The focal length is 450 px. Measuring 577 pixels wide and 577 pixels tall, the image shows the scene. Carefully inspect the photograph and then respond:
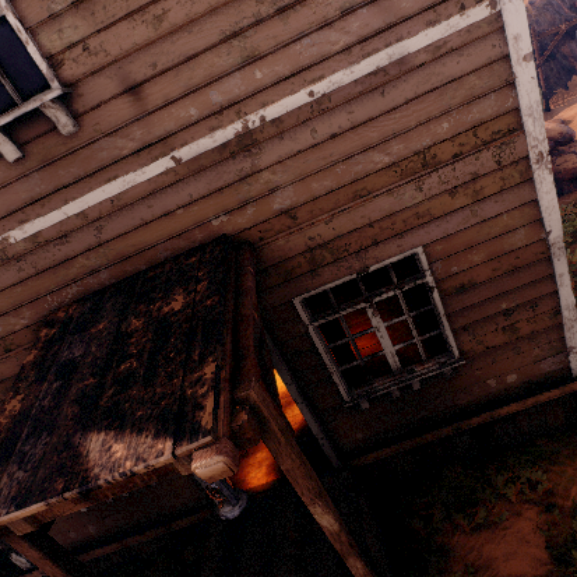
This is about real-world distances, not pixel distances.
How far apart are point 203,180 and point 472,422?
4.10m

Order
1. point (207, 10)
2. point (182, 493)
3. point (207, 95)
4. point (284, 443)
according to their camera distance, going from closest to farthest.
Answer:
1. point (284, 443)
2. point (207, 10)
3. point (207, 95)
4. point (182, 493)

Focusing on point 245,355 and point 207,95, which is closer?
point 245,355

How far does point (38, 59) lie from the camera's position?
382 cm

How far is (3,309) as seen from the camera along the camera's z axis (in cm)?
481

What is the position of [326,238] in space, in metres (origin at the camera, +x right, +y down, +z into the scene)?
(0.39, -0.48, 4.38)

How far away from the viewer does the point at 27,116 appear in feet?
13.3

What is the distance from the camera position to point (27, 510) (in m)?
2.79

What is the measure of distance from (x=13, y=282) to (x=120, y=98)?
7.00ft

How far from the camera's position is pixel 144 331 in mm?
3704

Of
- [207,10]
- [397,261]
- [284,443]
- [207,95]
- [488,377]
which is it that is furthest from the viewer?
[488,377]

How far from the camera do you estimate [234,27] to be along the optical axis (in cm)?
370

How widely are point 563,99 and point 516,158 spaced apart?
686 inches

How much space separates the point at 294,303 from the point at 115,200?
1.93 metres

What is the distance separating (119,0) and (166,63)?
0.50 meters

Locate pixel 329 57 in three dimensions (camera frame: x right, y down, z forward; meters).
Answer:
(0.35, -1.87, 3.76)

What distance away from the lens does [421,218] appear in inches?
168

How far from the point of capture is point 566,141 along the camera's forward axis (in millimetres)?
11616

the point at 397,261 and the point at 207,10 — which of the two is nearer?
the point at 207,10

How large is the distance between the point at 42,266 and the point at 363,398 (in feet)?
11.8

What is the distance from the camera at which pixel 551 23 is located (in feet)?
63.4

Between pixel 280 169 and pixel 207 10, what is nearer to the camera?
pixel 207 10

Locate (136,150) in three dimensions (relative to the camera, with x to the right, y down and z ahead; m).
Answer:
(-1.30, -1.18, 4.12)
